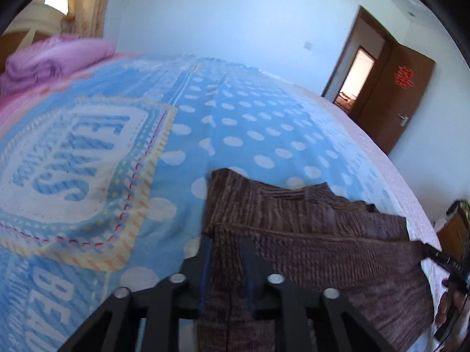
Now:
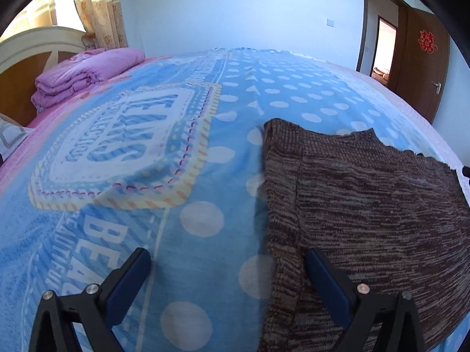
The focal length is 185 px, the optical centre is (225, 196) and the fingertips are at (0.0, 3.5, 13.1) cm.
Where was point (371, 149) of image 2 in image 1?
[320, 209]
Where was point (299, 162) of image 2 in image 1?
[241, 226]
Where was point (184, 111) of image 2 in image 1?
[132, 142]
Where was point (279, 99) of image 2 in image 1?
[234, 134]
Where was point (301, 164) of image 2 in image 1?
[242, 229]
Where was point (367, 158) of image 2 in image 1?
[313, 219]
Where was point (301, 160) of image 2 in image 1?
[243, 224]
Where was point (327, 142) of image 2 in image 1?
[275, 200]
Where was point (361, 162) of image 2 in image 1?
[306, 226]
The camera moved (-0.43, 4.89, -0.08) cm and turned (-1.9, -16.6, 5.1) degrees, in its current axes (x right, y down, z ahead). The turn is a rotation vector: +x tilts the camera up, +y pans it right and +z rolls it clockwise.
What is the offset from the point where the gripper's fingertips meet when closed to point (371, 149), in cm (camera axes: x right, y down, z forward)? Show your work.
Same point in image 1: (320, 209)
Lens distortion: too large to triangulate
Estimated depth ≈ 16.0 cm
Right of the camera ≈ 17.1 cm
Down from the camera ≈ -5.5 cm
Offset = (right, down, depth) - fingertips = (17.1, -5.5, 16.0) - (0.0, 3.5, 13.1) = (17.1, -9.0, 2.9) cm
If I closed now, would that point be between the fingertips? no
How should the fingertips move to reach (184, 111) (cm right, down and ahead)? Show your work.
Same point in image 1: (132, 142)
Lens distortion: too large to triangulate
Estimated depth ≈ 23.1 cm
Right of the camera ≈ -5.6 cm
Down from the camera ≈ -11.8 cm
Offset = (right, down, depth) - fingertips = (-5.6, -11.8, 23.1) - (0.0, 3.5, 13.1) = (-5.6, -15.3, 10.0) cm
If I closed now, would that point be between the fingertips? no
